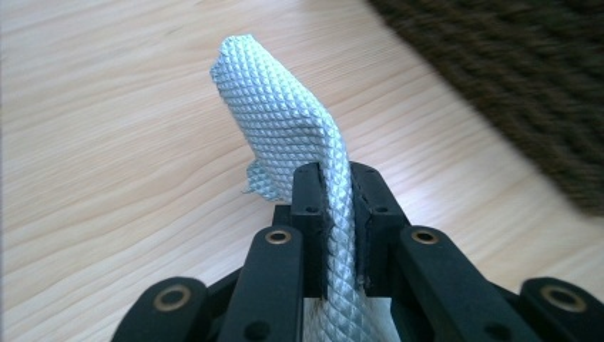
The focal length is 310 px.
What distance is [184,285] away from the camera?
0.060m

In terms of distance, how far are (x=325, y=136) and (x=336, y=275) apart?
0.044m

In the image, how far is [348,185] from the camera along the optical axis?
0.093 m

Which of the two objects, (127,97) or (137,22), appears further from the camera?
(137,22)

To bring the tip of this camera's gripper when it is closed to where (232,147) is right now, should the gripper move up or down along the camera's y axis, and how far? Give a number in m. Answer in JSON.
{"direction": "up", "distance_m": 0.021}

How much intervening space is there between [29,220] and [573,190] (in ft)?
0.982

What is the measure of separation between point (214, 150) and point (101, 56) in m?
0.137

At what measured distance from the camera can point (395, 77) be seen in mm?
216

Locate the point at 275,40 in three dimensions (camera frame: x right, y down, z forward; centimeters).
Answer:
(-2.0, -10.1, 24.0)

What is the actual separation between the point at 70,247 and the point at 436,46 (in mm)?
252

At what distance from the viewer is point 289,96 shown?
0.108 metres

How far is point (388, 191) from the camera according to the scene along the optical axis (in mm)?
86

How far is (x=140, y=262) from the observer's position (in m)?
0.159

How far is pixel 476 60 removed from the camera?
0.601 ft

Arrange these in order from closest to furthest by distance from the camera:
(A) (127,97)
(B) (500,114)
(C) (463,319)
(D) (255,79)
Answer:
(C) (463,319) < (D) (255,79) < (B) (500,114) < (A) (127,97)

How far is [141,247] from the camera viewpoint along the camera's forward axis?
0.163 metres

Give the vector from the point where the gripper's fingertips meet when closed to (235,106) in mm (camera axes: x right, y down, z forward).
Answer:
(-39, -34, 20)

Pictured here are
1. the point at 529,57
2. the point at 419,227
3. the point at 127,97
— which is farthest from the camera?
the point at 127,97

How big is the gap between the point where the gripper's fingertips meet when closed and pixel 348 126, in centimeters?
9.3

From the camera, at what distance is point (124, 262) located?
0.523ft

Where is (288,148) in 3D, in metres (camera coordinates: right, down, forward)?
(-0.005, -0.008, 0.122)

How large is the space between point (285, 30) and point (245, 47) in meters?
0.139

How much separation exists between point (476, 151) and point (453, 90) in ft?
0.160

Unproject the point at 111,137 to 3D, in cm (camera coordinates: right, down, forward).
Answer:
(-12.3, -2.1, 20.0)

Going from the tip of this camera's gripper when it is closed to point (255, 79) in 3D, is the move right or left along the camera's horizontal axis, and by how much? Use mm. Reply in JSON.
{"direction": "left", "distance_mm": 28}

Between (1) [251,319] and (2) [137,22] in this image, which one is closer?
(1) [251,319]

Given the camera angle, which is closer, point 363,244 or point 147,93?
point 363,244
